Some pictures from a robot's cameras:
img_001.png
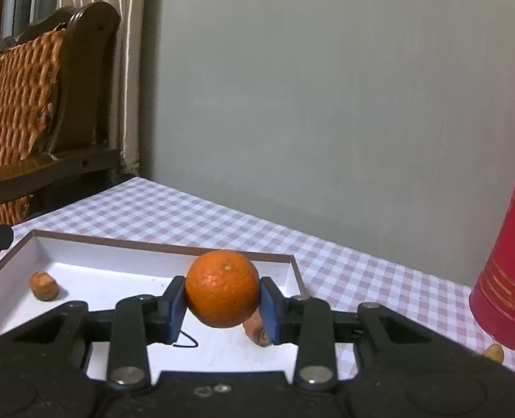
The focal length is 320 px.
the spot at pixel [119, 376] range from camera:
5.3 cm
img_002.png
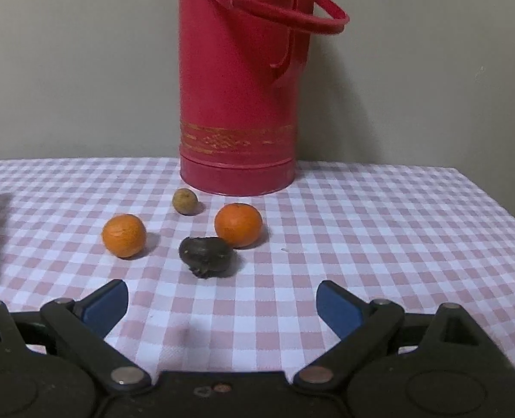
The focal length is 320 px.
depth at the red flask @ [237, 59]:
29.9 cm
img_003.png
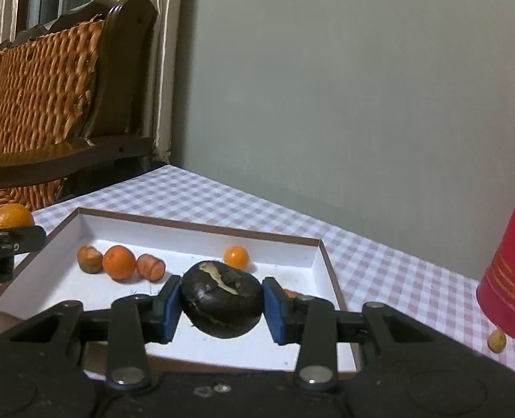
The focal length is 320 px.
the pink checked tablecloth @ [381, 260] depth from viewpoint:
46.5 cm
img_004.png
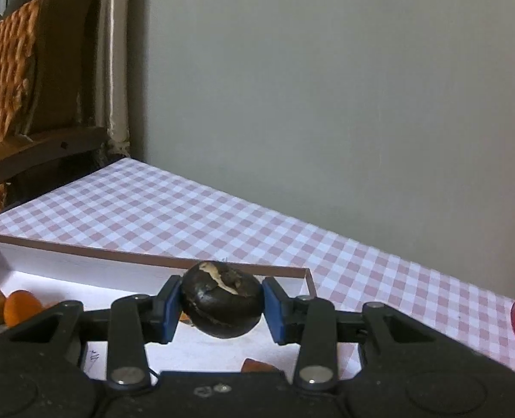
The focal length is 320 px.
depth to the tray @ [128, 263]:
26.1 cm
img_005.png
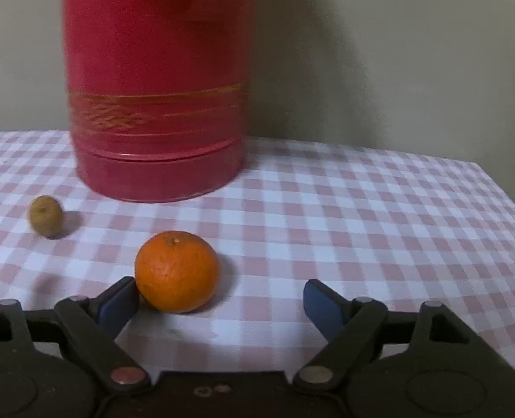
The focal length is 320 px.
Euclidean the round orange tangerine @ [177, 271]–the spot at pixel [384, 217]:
17.7 cm
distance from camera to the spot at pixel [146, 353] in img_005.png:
12.9 cm
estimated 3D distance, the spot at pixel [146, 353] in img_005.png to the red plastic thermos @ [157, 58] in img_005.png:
16.0 cm
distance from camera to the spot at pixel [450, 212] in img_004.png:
36.2 cm
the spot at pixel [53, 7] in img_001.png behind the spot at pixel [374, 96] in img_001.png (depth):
58.1 cm
